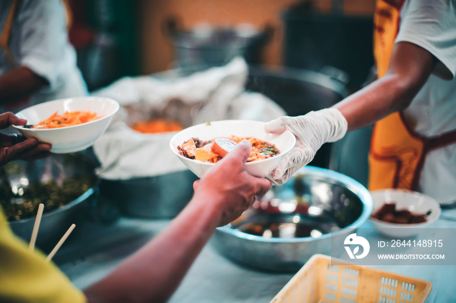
1. How much does the stainless steel bowl at pixel (x=296, y=221) measure along its longest side?
[1] 17 inches
[2] 7 inches
[3] 11 inches
[4] 25 inches
3
2. For the log: distance between the white ceramic bowl at pixel (x=234, y=130) and the stainless steel bowl at pixel (x=296, y=221)?
[1] 7 inches
[2] 10 inches
2
3. Which is farther from the spot the photo was taken from, the stainless steel bowl at pixel (x=296, y=221) or the white ceramic bowl at pixel (x=234, y=130)?
[1] the stainless steel bowl
[2] the white ceramic bowl
1
4. What is the distance between the camera and the white cloth at pixel (x=189, y=110)?
[1] 80 inches
[2] 31 inches
[3] 50 inches
3
5. Need depth of the latex glove at pixel (x=305, y=138) from the camera.
[1] 18 inches
[2] 46 inches
[3] 28 inches
3
